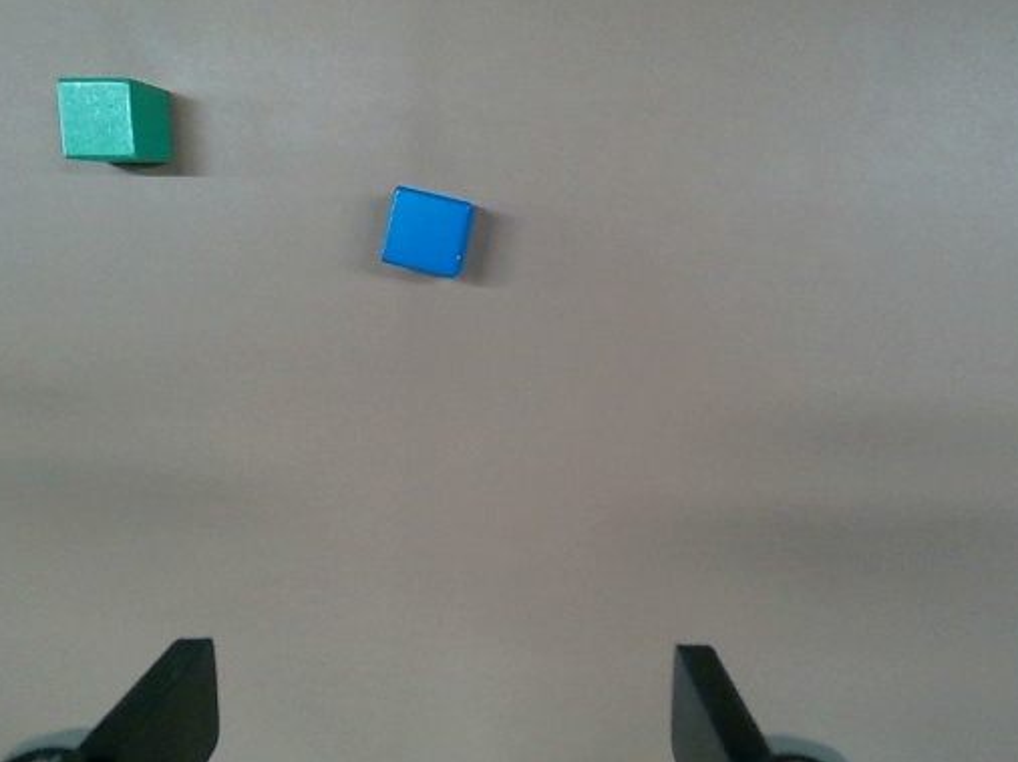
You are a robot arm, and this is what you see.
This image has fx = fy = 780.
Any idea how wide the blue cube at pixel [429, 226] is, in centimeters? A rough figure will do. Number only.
5
